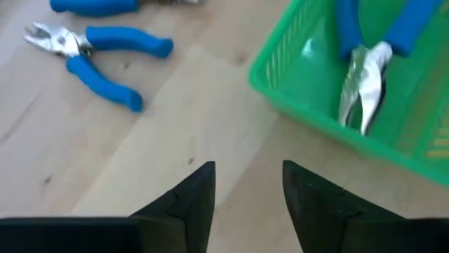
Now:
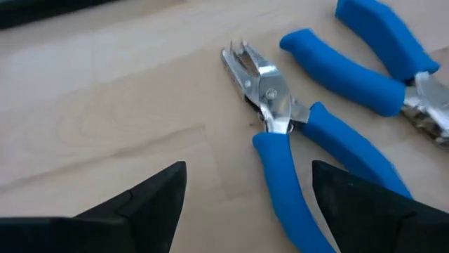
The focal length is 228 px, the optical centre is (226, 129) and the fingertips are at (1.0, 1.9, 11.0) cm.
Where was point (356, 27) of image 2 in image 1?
out of view
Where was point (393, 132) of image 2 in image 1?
[151, 12]
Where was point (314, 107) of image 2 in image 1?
[87, 29]
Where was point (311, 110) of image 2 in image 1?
[86, 33]
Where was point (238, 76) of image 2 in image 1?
[43, 44]
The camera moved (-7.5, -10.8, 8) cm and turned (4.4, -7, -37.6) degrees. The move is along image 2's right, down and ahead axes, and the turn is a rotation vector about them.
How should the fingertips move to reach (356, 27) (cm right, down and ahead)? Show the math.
In image 1: out of view, so can't triangulate
Depth ≈ 15.6 cm
Right of the camera = (x - centre x) · depth / focal length = (356 - 226) · 15.6 / 228 = 8.9 cm
Down from the camera = (y - centre y) · depth / focal length = (27 - 129) · 15.6 / 228 = -7.0 cm
Offset = (right, down, depth) - fingertips = (8.9, -7.0, 15.6) - (1.0, 1.9, 11.0) = (7.9, -8.9, 4.6) cm
Between the fingers? no
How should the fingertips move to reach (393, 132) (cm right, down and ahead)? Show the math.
In image 1: (151, 12)
Lens distortion: small
Corrected for the turn = (151, 12) rotated by (-4.4, 7, 37.6) degrees = (257, 22)
Shift in x = 257 - 393 = -136 px
Pixels from centre = 257 - 226 = 31 px
Depth = (focal length · move right - pixels from centre · move ahead) / shift = (228 · (-7.5) - 31 · 8) / (-136) = (-1710 - 248) / (-136) = -1958 / (-136) = 14.4 cm
Right of the camera ≈ 10.7 cm
Down from the camera ≈ 0.2 cm
Offset = (right, down, depth) - fingertips = (10.7, 0.2, 14.4) - (1.0, 1.9, 11.0) = (9.7, -1.7, 3.4) cm
Between the fingers? no
